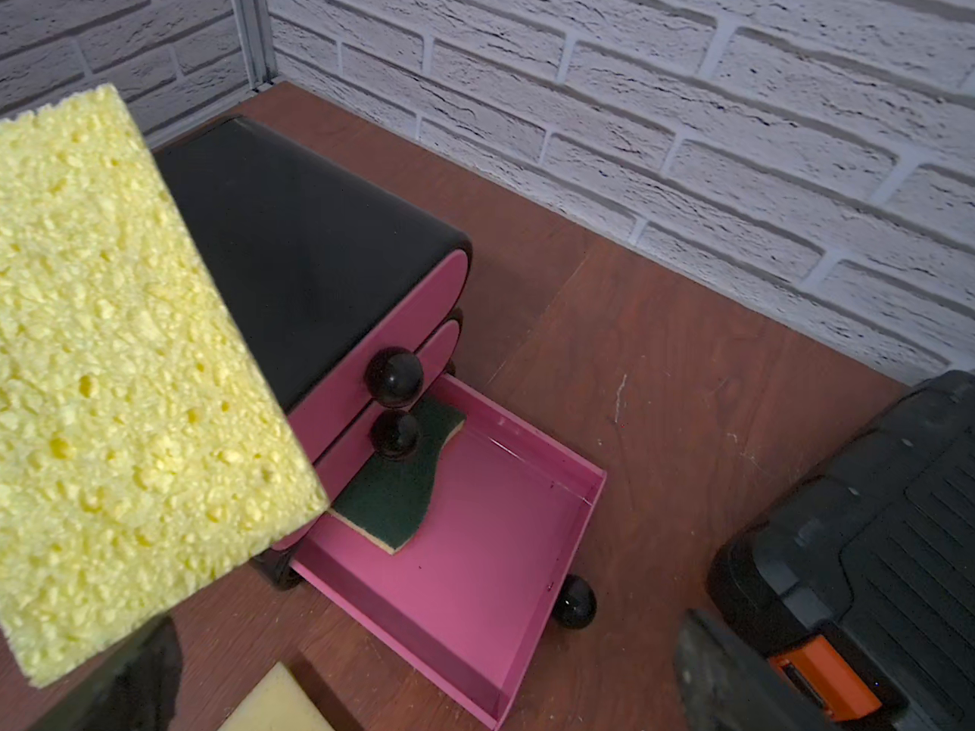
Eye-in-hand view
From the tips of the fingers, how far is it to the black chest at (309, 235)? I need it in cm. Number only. 22.3
